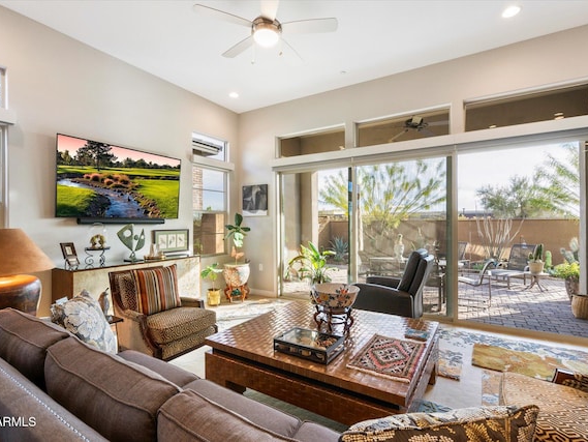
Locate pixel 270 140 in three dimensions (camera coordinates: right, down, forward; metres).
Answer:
(-0.43, -1.45, 5.18)

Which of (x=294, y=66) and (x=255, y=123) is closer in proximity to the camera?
(x=294, y=66)

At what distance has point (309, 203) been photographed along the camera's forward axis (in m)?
4.97

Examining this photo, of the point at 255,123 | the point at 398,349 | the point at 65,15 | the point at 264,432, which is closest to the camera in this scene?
the point at 264,432

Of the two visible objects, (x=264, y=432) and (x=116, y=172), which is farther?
(x=116, y=172)

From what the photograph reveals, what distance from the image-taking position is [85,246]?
11.1ft

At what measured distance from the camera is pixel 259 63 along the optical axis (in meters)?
3.77

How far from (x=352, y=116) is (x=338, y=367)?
3774 millimetres

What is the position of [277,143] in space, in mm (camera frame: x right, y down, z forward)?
(-298, -1393, 5158)

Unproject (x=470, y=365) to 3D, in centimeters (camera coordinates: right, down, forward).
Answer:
(160, 131, 263)

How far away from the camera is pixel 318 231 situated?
4.86 meters

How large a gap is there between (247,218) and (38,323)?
423 cm

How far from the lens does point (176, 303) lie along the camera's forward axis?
288cm

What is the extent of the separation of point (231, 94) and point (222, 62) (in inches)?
37.7

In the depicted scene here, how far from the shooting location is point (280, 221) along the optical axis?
5.18 metres

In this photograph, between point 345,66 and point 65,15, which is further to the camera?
point 345,66

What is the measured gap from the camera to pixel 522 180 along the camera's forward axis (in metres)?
3.47

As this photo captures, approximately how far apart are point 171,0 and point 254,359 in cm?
317

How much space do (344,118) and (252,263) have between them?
9.80ft

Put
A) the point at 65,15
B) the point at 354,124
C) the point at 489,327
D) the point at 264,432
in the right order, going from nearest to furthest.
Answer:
the point at 264,432
the point at 65,15
the point at 489,327
the point at 354,124

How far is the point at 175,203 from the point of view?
14.1ft

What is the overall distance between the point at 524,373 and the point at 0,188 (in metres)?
5.11

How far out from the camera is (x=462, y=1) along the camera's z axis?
8.90 feet
